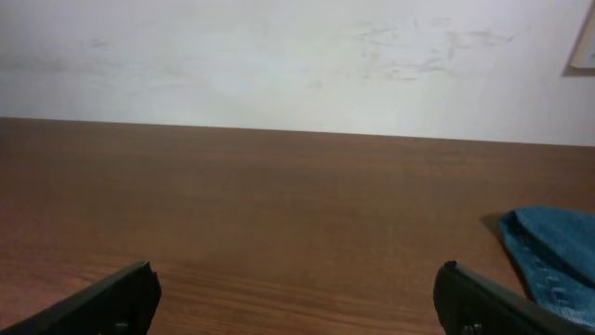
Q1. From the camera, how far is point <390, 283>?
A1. About 0.296 meters

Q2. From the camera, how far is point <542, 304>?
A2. About 0.263 meters

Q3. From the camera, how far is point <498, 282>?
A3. About 0.294 meters

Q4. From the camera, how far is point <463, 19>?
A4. About 0.493 meters

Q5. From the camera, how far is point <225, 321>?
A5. About 0.263 meters

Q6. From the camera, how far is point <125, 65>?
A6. About 0.629 meters

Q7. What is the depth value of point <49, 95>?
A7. About 0.697 meters

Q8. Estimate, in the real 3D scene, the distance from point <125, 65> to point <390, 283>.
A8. About 0.647 meters

